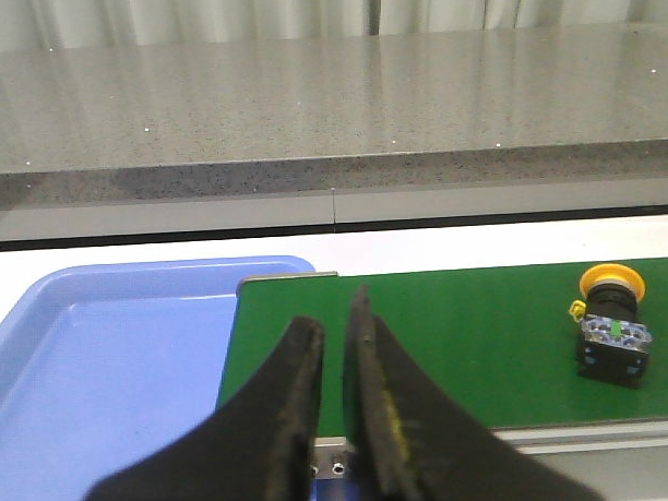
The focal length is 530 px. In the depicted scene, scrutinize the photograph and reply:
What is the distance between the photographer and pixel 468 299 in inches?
15.54

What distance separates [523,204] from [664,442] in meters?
0.34

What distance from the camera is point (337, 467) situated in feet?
1.05

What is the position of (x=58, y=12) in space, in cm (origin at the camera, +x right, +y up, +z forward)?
(-54.6, 47.2, 105.3)

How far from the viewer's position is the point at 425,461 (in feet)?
0.22

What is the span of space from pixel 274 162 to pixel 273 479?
0.52 metres

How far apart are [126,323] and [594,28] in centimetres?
105.5

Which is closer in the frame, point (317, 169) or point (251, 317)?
point (251, 317)

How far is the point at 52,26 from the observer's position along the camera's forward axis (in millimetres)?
1067

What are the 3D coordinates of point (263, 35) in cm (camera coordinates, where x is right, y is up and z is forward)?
(-14.4, 44.1, 108.4)

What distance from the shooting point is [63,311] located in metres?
0.51

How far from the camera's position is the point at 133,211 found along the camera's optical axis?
59.9 cm

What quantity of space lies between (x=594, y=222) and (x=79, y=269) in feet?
1.80

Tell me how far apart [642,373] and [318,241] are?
362mm

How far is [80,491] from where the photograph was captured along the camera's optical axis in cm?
35.8

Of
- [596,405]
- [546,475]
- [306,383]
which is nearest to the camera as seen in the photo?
[546,475]

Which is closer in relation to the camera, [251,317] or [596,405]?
[596,405]

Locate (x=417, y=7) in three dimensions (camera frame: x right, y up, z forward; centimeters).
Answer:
(16.8, 48.9, 105.9)

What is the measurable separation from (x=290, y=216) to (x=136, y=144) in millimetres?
198

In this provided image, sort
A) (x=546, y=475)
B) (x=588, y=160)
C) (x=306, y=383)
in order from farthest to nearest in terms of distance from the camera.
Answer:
(x=588, y=160) > (x=306, y=383) > (x=546, y=475)

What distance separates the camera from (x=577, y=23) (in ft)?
3.55

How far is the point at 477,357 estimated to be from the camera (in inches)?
13.60

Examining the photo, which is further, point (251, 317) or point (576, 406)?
point (251, 317)
